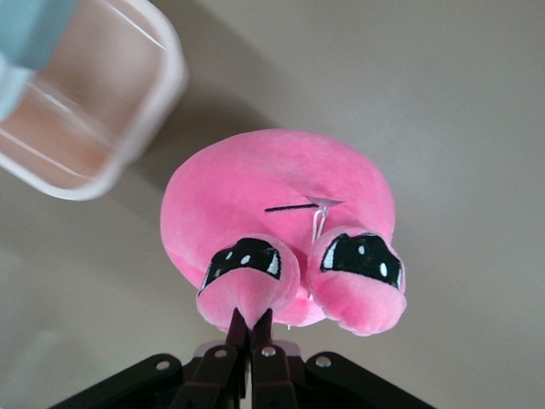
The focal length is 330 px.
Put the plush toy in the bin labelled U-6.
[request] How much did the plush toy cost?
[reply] I can't tell its price from the photo.
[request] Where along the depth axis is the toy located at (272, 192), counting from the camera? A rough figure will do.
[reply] 23 centimeters
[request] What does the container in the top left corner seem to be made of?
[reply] It seems to be made of clear plastic.
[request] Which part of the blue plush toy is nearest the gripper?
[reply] The plush toy is pink, not blue, and its rounded bulges with black patches are nearest the gripper.
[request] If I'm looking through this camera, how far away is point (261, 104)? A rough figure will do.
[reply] 47 centimeters
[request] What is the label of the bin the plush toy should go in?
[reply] The plush toy should go in the bin labelled U-6.
